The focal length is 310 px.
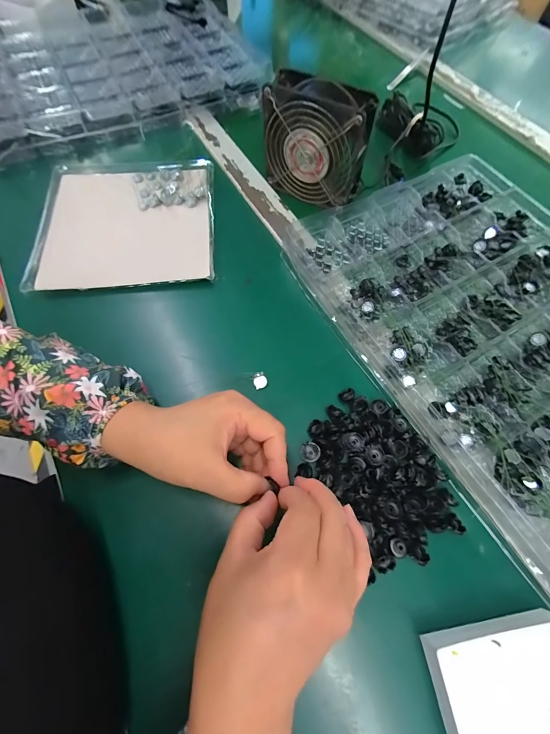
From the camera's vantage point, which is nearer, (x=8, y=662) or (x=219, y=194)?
(x=8, y=662)

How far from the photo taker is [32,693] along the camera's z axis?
8.16 inches

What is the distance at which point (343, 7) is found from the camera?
69.1cm

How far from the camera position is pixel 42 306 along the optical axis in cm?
34.4

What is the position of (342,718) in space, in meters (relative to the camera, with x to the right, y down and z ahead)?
(0.045, 0.238, 0.208)

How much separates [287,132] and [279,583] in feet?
1.430

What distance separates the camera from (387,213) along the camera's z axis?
1.269 ft

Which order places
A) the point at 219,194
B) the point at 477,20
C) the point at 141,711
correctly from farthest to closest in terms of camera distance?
the point at 477,20 > the point at 219,194 > the point at 141,711

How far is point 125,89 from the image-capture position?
479 millimetres

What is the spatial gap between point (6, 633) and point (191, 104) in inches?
25.58

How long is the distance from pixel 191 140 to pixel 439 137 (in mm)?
363

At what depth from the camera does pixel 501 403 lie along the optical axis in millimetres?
282

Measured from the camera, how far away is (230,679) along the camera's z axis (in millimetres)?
146

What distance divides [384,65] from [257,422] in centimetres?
93.4

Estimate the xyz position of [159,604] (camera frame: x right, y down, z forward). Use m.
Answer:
(-0.092, 0.188, 0.244)

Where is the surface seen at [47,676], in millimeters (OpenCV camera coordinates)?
(-157, 214, 214)

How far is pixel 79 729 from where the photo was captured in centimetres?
20.0

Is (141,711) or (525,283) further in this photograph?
(525,283)

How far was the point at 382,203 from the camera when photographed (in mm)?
388

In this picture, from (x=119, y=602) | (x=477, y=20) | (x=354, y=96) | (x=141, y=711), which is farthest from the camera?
(x=477, y=20)

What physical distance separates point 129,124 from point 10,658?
605 millimetres

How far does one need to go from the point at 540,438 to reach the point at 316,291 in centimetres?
25.0

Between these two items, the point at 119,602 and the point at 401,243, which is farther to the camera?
the point at 401,243
